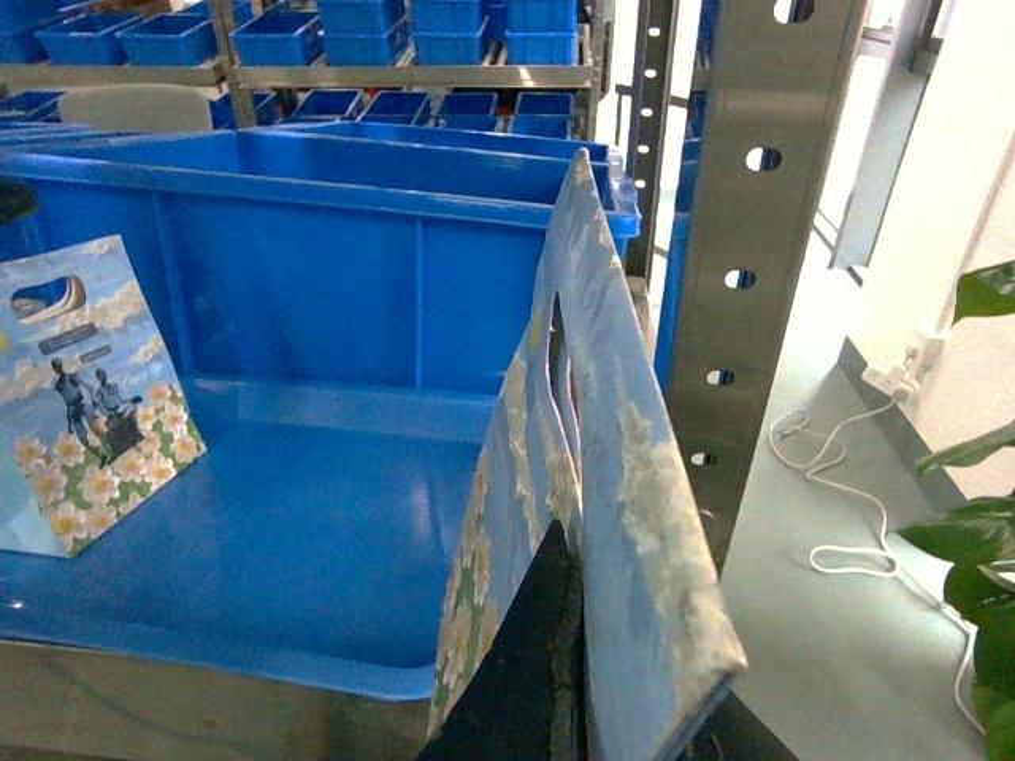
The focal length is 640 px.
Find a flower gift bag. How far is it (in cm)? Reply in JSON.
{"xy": [97, 427], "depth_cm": 37.1}
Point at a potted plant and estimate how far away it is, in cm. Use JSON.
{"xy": [974, 538], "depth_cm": 86.9}
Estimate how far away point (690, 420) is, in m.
0.305
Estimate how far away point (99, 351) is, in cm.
37.3
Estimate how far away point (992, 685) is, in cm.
99.0
